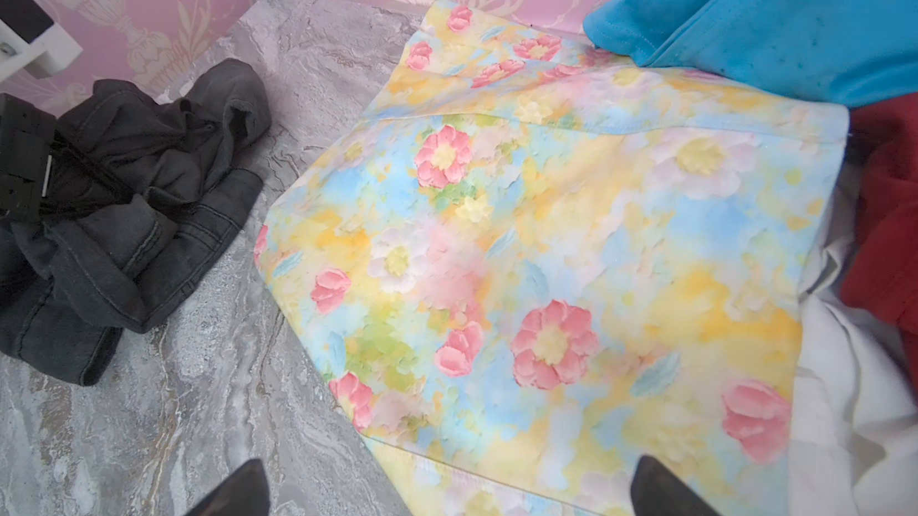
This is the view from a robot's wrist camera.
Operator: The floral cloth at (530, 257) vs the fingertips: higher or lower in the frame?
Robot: higher
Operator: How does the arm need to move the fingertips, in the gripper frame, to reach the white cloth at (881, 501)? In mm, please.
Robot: 206 mm right, 84 mm down, 46 mm forward
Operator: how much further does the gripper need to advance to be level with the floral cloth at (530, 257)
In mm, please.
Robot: around 154 mm
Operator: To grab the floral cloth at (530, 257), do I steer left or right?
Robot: right
